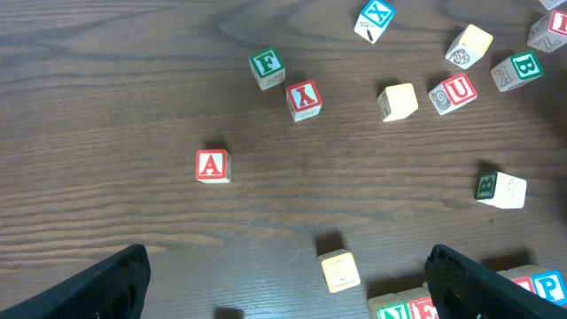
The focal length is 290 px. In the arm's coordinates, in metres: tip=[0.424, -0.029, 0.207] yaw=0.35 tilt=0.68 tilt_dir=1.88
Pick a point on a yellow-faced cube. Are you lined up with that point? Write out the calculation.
Yellow-faced cube: pixel (337, 260)
Going straight down, the gripper lands at: (278, 236)
Gap right in the image ≈ 0.057 m
Gap up in the image ≈ -0.022 m
Image right, in the arm's axes = (cos(yaw), sin(yaw)) = (cos(0.35), sin(0.35)) = (0.939, 0.343)
Image up, in the arm's axes = (-sin(yaw), cos(yaw)) = (-0.343, 0.939)
Move = gap right × image right + gap up × image up = 0.057 × (0.939, 0.343) + (-0.022) × (-0.343, 0.939) = (0.061, -0.001) m
Target = tip + move = (0.424, -0.029) + (0.061, -0.001) = (0.485, -0.030) m
Length of the move = √(0.061² + (-0.001)²) = 0.061 m
Lined up (within 0.02 m)? 0.061 ≥ 0.02, so no
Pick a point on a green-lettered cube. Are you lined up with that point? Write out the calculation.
Green-lettered cube: pixel (267, 63)
Going straight down, the gripper lands at: (278, 236)
Gap right in the image ≈ -0.014 m
Gap up in the image ≈ 0.182 m
Image right, in the arm's axes = (cos(yaw), sin(yaw)) = (cos(0.35), sin(0.35)) = (0.939, 0.343)
Image up, in the arm's axes = (-sin(yaw), cos(yaw)) = (-0.343, 0.939)
Move = gap right × image right + gap up × image up = -0.014 × (0.939, 0.343) + 0.182 × (-0.343, 0.939) = (-0.076, 0.166) m
Target = tip + move = (0.424, -0.029) + (-0.076, 0.166) = (0.348, 0.137) m
Length of the move = √((-0.076)² + 0.166²) = 0.183 m
Lined up (within 0.02 m)? 0.183 ≥ 0.02, so no
